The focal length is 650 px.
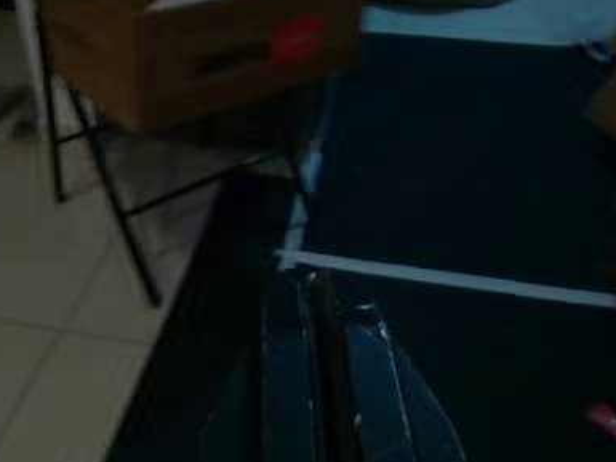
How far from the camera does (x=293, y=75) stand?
1.02 metres

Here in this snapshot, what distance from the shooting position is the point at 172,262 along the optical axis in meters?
1.25

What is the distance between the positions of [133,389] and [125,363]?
56mm

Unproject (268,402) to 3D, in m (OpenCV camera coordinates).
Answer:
(-0.005, 0.019, 0.074)

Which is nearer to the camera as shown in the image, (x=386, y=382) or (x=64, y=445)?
(x=386, y=382)

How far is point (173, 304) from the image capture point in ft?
3.79

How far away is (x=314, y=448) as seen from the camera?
71mm

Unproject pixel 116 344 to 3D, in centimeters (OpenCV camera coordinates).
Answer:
(-32.6, 19.3, 109.7)

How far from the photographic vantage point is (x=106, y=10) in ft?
2.70

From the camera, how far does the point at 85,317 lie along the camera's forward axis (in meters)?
1.14

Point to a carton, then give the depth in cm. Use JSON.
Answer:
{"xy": [202, 18], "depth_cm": 85.9}

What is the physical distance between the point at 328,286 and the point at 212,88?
0.88m

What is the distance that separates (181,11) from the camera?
2.742 ft

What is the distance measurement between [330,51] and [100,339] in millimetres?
617

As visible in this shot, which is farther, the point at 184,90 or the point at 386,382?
the point at 184,90

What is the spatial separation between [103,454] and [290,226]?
0.58m

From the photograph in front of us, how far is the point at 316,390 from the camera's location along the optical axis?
77mm
